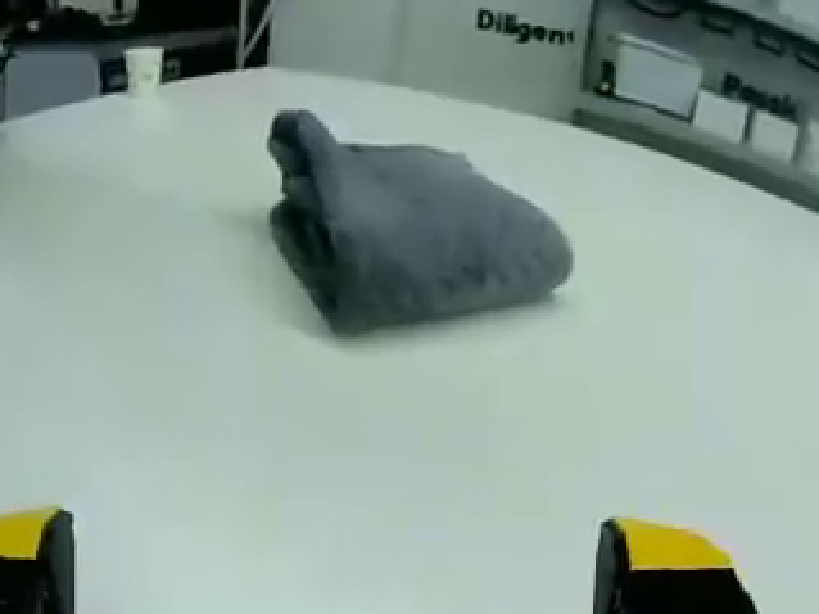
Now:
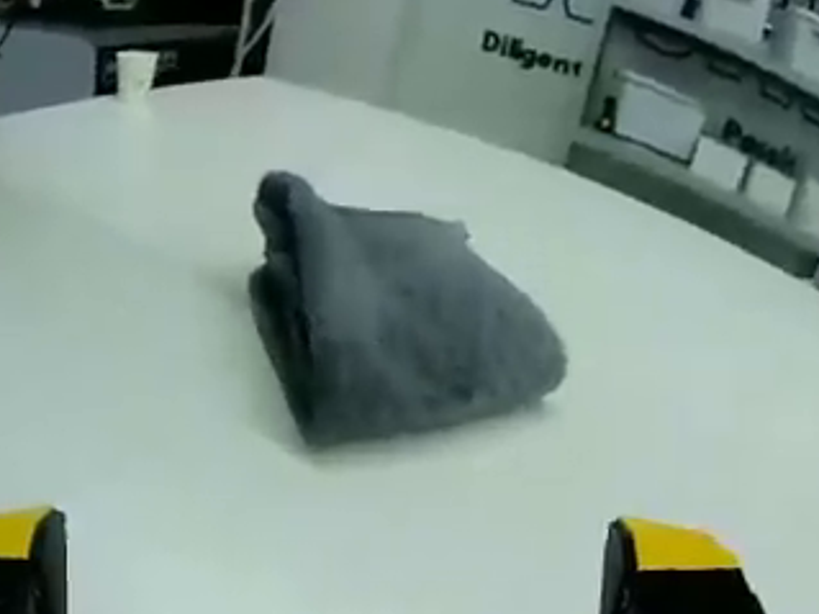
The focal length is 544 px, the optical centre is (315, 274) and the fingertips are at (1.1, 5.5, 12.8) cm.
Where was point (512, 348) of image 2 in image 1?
[520, 243]
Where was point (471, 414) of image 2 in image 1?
[486, 302]
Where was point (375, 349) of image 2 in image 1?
[392, 245]
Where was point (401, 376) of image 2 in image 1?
[419, 264]
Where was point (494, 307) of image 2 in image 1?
[500, 213]
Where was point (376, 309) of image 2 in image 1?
[390, 215]
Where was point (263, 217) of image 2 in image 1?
[277, 152]
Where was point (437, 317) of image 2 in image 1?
[448, 221]
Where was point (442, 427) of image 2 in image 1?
[460, 315]
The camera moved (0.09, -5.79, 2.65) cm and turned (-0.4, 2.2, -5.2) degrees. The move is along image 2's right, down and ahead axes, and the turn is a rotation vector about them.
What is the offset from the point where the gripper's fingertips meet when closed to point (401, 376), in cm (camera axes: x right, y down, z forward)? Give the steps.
Match in image 1: (419, 264)
Lens distortion: small
With the camera's turn undone = (419, 264) rotated by (0.4, -2.2, 5.2) degrees = (398, 269)
Shift in y = 269 - 376 = -107 px
Pixels from centre = 269 - 274 = -5 px
Depth = (focal length * move down - pixels from centre * move ahead) / shift = (544 * (-5.79) - (-5) * 2.65) / (-107) = (-3149.76 - (-13.25)) / (-107) = -3136.51 / (-107) = 29.3 cm
Right of the camera = (x - centre x) * depth / focal length = (401 - 315) * 29.3 / 544 = 4.6 cm
Down from the camera = (y - centre y) * depth / focal length = (376 - 274) * 29.3 / 544 = 5.5 cm
Offset = (right, down, depth) - fingertips = (4.6, 5.5, 29.3) - (1.1, 5.5, 12.8) = (3.5, 0.0, 16.5) cm
Between the fingers? no
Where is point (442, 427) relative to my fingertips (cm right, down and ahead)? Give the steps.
Match in image 1: (460, 315)
Lens distortion: small
With the camera's turn undone = (460, 315) rotated by (0.4, -2.2, 5.2) degrees = (434, 323)
Shift in y = 323 - 427 = -104 px
Pixels from centre = 323 - 274 = 49 px
Depth = (focal length * move down - pixels from centre * move ahead) / shift = (544 * (-5.79) - 49 * 2.65) / (-104) = (-3149.76 - 129.85) / (-104) = -3279.61 / (-104) = 31.5 cm
Right of the camera ≈ 7.7 cm
Down from the camera ≈ 9.3 cm
Offset = (right, down, depth) - fingertips = (7.7, 9.3, 31.5) - (1.1, 5.5, 12.8) = (6.6, 3.8, 18.7) cm
Between the fingers? no
